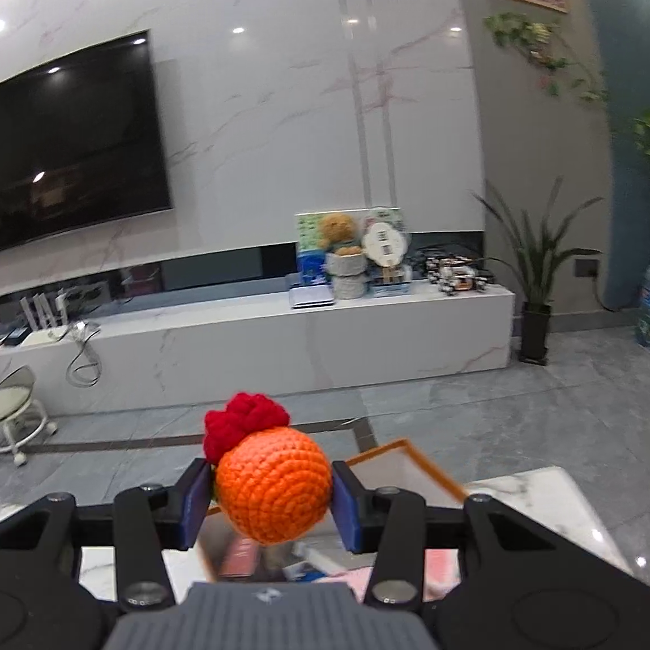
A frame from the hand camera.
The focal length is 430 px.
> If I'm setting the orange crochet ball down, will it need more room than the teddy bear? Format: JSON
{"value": "no"}
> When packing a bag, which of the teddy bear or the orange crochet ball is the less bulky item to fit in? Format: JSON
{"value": "the orange crochet ball"}
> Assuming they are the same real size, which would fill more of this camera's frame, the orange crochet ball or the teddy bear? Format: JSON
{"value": "the orange crochet ball"}
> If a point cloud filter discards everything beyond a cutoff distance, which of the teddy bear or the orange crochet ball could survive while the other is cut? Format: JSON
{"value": "the orange crochet ball"}
